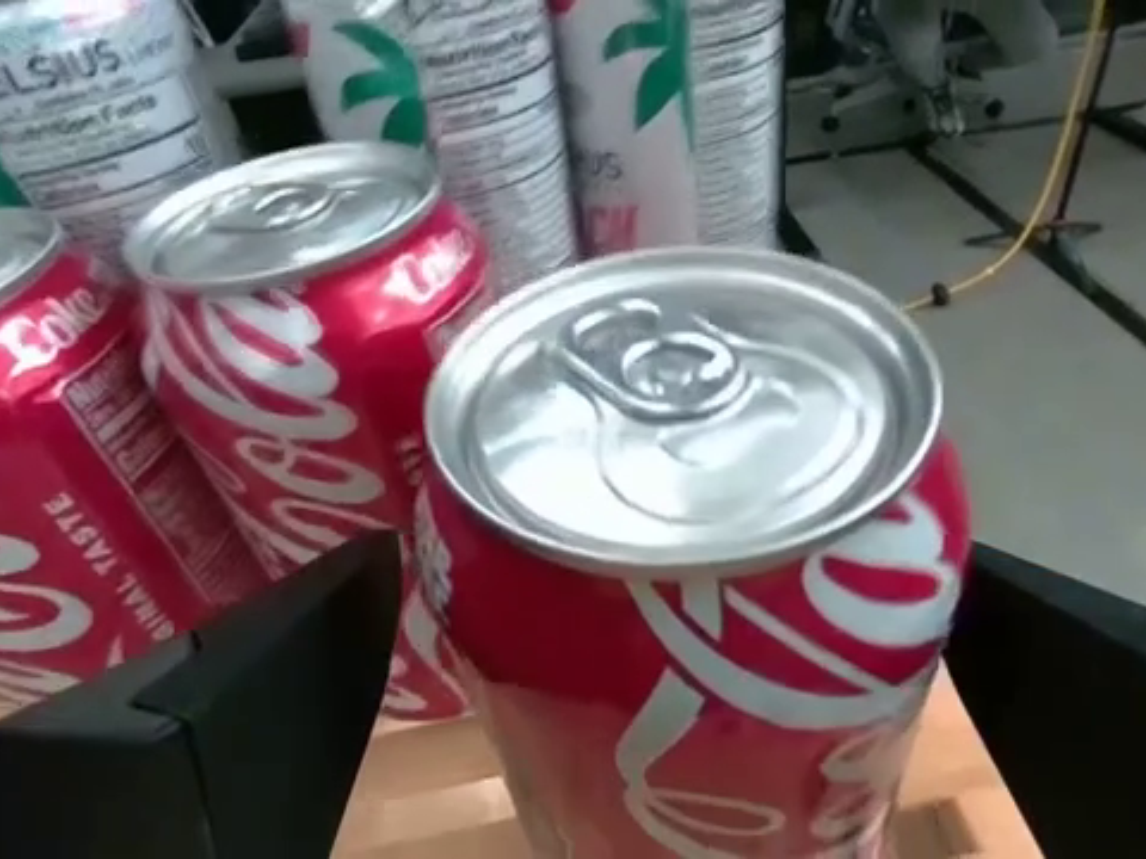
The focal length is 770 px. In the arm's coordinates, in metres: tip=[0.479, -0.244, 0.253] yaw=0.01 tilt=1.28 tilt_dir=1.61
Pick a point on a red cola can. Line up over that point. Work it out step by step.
Red cola can: at (311, 263)
Where the gripper would land: (684, 559)
Error right in the picture ~ -0.053 m
Error up in the picture ~ 0.031 m
Picture right, in the arm's axes = (cos(yaw), sin(yaw)) = (cos(0.01), sin(0.01)) = (1.000, 0.010)
Picture up, in the arm's axes = (-sin(yaw), cos(yaw)) = (-0.010, 1.000)
Move = error right * picture right + error up * picture up = -0.053 * (1.000, 0.010) + 0.031 * (-0.010, 1.000) = (-0.053, 0.030) m
New position = tip + move = (0.479, -0.244) + (-0.053, 0.030) = (0.426, -0.214) m
Length of the move = sqrt((-0.053)**2 + 0.030**2) = 0.061 m
Already lined up (within 0.02 m)? 0.061 >= 0.02, so no
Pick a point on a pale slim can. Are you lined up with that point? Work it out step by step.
Pale slim can: at (624, 36)
Where the gripper would land: (684, 559)
Error right in the picture ~ -0.004 m
Error up in the picture ~ 0.110 m
Picture right, in the arm's axes = (cos(yaw), sin(yaw)) = (cos(0.01), sin(0.01)) = (1.000, 0.010)
Picture up, in the arm's axes = (-sin(yaw), cos(yaw)) = (-0.010, 1.000)
Move = error right * picture right + error up * picture up = -0.004 * (1.000, 0.010) + 0.110 * (-0.010, 1.000) = (-0.005, 0.110) m
New position = tip + move = (0.479, -0.244) + (-0.005, 0.110) = (0.474, -0.134) m
Length of the move = sqrt((-0.005)**2 + 0.110**2) = 0.110 m
Lined up (within 0.02 m)? 0.110 >= 0.02, so no
